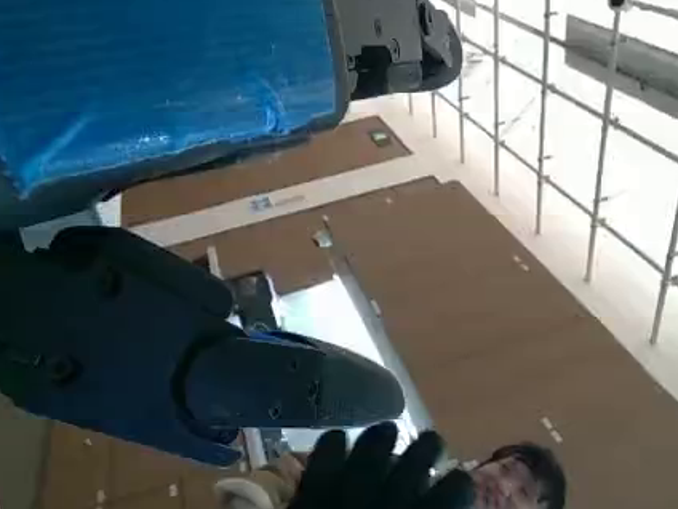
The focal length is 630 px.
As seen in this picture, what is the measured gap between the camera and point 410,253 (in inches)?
131.11

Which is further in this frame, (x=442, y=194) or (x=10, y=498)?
(x=442, y=194)

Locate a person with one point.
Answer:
(509, 500)

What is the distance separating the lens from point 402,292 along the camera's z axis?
121.66 inches

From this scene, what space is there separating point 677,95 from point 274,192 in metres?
2.398

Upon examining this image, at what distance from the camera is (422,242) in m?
3.397

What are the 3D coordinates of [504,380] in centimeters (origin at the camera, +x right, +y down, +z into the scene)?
(68.5, 52.0, 256.5)

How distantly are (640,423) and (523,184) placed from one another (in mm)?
1890

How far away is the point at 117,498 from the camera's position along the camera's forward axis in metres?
2.314

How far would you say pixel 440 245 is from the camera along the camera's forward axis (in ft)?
10.990

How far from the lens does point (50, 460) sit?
8.161ft

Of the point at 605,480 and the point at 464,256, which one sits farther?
the point at 464,256

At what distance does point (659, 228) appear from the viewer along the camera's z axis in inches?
122.57

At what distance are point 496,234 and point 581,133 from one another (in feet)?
2.515

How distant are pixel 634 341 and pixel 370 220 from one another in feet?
5.066

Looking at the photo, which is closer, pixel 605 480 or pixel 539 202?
pixel 605 480

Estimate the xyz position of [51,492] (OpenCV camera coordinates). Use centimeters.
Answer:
(-108.4, 89.8, 236.2)

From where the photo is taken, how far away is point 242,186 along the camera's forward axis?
13.981ft
